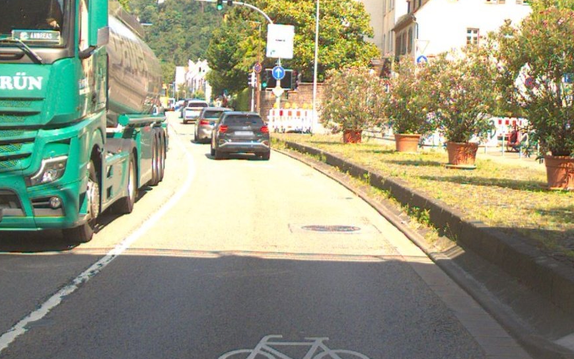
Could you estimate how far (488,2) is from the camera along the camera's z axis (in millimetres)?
69793

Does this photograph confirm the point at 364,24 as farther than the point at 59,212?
Yes

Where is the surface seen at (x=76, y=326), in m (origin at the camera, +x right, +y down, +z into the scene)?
(-1.55, 1.03, 8.03)

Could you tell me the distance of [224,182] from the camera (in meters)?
24.5

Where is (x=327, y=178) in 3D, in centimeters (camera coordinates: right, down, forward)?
(99, -3, 2623)

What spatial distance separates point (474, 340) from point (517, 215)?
5155 millimetres

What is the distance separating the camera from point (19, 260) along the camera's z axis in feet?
38.7

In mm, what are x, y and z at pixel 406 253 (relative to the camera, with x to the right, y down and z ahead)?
(1399, 822, 12469)

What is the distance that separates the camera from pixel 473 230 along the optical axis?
11927 millimetres

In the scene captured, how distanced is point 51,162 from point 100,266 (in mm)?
1562

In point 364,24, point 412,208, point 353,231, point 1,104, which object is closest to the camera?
point 1,104

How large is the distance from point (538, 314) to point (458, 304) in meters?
1.05

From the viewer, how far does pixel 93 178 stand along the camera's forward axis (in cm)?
1313

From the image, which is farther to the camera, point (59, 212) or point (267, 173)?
point (267, 173)

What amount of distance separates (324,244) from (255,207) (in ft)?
16.3

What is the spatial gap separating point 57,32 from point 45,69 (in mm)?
1130

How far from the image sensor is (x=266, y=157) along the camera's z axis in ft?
112

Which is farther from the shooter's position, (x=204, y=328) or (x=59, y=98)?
(x=59, y=98)

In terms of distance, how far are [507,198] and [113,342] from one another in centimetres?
927

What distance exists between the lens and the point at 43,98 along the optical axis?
12.1m

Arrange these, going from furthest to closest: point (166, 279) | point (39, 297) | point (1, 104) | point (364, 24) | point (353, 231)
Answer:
point (364, 24) → point (353, 231) → point (1, 104) → point (166, 279) → point (39, 297)

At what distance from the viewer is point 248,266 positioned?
11.3 metres

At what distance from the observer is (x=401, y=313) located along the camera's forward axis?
8.63 metres
